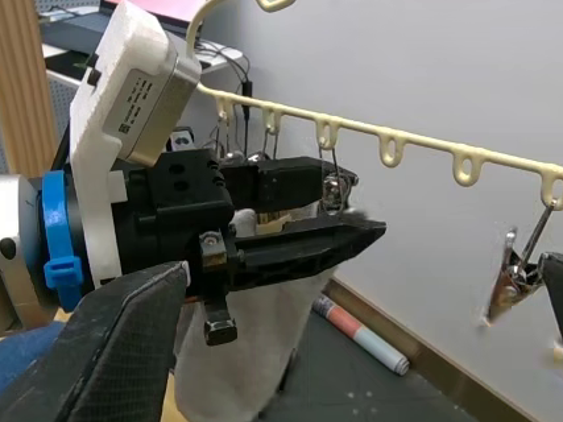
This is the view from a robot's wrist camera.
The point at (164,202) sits 0.186 metres from the camera.
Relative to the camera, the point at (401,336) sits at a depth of 1.158 metres.
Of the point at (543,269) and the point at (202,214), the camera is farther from the point at (202,214).
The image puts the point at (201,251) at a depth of 0.188 metres.
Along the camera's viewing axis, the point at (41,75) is 0.475 metres out.
